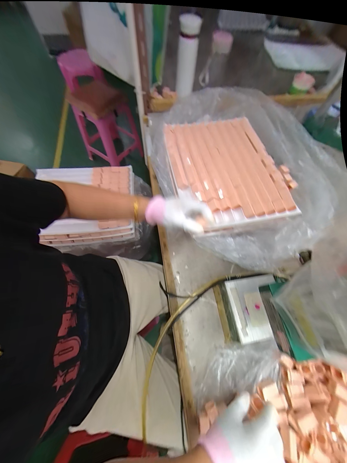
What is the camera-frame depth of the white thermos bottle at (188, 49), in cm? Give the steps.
Opposite edges: (190, 13), (186, 96)
Physical size parallel to the image plane ≈ 30.0 cm
Size in pixels = √((190 − 186)² + (96 − 13)²) = 83 px
Focal length ≈ 160 px
Distance = focal length × physical size ÷ size in pixels = 160 × 30.0 ÷ 83 = 57.8 cm
